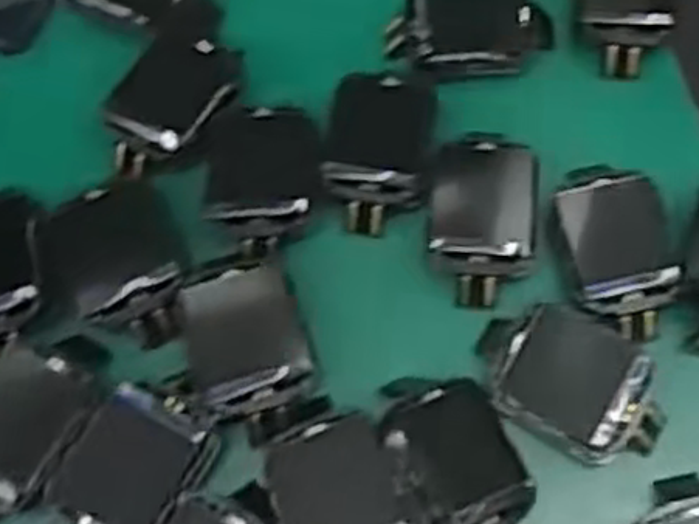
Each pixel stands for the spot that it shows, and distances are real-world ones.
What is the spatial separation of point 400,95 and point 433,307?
0.066 meters

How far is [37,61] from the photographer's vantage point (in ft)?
1.127

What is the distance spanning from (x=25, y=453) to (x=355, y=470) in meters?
0.087

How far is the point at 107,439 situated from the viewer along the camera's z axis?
29.4cm

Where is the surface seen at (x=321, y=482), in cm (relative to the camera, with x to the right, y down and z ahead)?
(-0.6, 5.6, 28.7)

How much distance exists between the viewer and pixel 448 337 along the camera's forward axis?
1.021 feet

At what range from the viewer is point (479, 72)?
1.077 ft

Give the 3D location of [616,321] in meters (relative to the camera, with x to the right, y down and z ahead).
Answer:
(0.076, 0.017, 0.298)

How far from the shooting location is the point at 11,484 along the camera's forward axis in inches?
11.45

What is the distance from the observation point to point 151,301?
308mm

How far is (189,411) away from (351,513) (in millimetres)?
51

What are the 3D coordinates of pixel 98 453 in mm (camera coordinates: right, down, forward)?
(-65, 49, 293)

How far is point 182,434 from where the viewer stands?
29.3 cm

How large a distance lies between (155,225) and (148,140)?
0.025 m

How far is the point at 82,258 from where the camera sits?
0.316m

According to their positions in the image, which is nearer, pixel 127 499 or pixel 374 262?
pixel 127 499

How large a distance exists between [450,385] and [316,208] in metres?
0.066

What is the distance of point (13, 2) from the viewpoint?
35.5cm

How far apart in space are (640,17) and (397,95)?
81 millimetres
